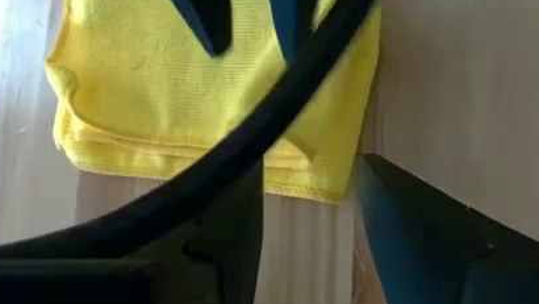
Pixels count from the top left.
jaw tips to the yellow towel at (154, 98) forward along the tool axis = 13.2 cm
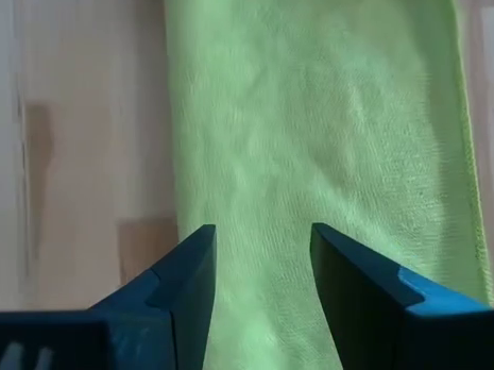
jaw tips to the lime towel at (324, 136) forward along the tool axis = 7.0 cm
